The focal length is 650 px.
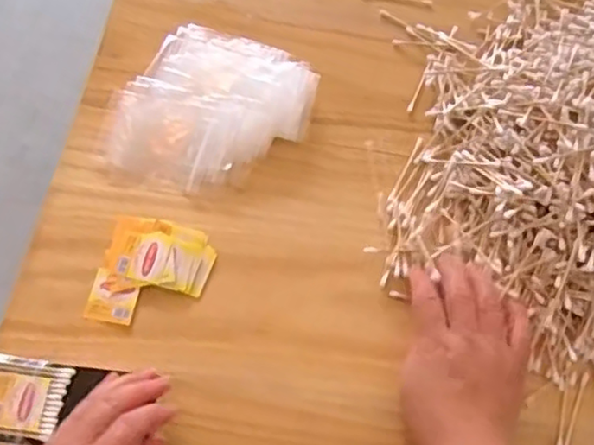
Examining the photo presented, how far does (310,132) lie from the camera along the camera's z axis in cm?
58.4

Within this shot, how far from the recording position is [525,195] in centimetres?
50.7

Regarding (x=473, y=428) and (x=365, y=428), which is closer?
(x=473, y=428)

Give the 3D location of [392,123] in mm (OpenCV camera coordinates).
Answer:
(86, -90, 594)

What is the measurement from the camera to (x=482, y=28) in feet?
2.093

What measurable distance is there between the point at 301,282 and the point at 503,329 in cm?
16.0

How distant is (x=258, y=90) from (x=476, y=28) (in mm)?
231

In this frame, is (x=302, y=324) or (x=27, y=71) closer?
(x=302, y=324)

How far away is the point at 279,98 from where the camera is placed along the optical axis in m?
0.568

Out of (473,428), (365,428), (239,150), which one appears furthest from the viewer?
(239,150)

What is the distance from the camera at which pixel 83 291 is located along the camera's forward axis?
0.523 m

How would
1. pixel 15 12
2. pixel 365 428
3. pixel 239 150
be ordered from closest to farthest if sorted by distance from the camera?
pixel 365 428, pixel 239 150, pixel 15 12

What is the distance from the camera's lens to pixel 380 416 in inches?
19.27

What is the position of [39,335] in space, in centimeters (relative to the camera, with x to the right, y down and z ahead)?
(-20.1, 8.8, 50.5)

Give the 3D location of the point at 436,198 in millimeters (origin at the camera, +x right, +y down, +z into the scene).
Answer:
(118, -21, 557)

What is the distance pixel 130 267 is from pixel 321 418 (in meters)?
0.191

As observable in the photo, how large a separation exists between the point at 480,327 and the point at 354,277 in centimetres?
10.8

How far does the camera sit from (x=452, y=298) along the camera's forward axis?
495 millimetres

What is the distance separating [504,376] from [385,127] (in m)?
0.242

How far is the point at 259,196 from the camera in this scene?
0.558 m

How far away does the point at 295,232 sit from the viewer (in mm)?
551

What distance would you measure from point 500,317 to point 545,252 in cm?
6.9

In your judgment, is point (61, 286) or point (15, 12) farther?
point (15, 12)
